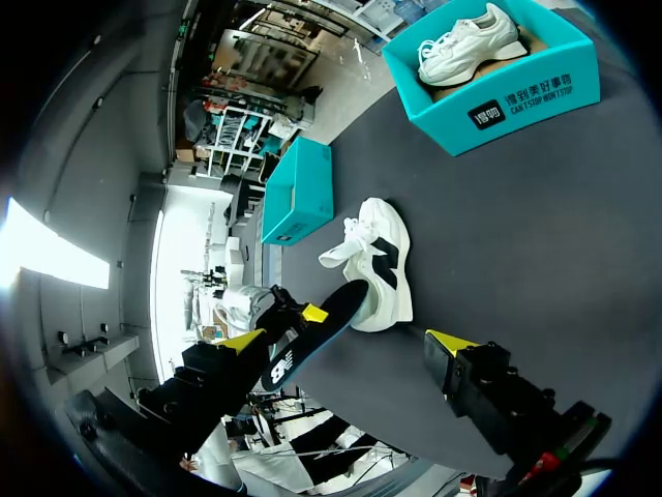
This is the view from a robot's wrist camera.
1. If you stretched a string from the point at <212, 165> straight to the point at <178, 203>, how long would it be? (in feet) A rough figure will do. Just the number.
4
2. Report the depth value at the point at <206, 335>. (in feet) A rough figure will do. Just the number.
11
3. How much distance separates the camera from the point at <178, 203>? (in feet) A rough figure will do. Just the number.
12
4. How much distance separates the camera from the point at <198, 165>? (in feet) A rough figure will do. Just the number.
12
5. Tell me the distance between the camera and the point at <212, 165>. (in feet) A rough figure will do. Just the number.
12
6. What is the Euclidean distance between the point at <206, 335> and the point at <198, 165>? (in feet) A rough figure will do. Just the number.
12
7. For this image, determine the depth of the point at <304, 80>. (in feet) A rough figure will do. Just the number.
12
